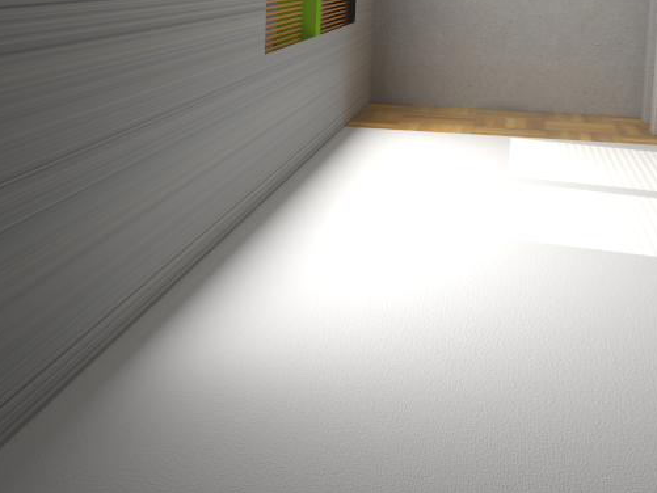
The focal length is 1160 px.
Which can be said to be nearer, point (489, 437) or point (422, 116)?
point (489, 437)

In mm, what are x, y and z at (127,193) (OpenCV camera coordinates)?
(-565, -155, 3378)

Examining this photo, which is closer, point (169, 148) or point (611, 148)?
point (169, 148)

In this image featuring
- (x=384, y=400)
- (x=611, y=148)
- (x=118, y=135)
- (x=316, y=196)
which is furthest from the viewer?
(x=611, y=148)

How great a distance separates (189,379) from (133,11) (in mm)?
1019

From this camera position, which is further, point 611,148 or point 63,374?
point 611,148

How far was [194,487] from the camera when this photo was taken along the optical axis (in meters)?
2.54

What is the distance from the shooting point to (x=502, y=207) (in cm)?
526

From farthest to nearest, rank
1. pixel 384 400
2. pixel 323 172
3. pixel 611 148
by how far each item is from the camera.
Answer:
pixel 611 148 > pixel 323 172 > pixel 384 400

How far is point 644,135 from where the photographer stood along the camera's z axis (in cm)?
763

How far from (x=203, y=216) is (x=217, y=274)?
0.26 meters

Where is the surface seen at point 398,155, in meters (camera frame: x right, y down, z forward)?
(0.39, -0.51, 6.54)

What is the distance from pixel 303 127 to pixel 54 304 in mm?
3274

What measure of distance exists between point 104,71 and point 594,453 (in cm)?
157

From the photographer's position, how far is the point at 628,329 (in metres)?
3.59

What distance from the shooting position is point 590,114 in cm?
860

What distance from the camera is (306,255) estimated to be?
4366 millimetres

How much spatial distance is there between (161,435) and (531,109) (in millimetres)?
6367

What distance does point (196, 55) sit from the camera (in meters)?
3.93

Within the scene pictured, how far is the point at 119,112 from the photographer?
3.24 meters

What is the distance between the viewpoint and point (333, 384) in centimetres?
310

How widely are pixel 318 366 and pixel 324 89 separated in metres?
3.62

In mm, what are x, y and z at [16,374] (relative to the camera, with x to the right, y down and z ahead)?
(-689, 276, 2747)
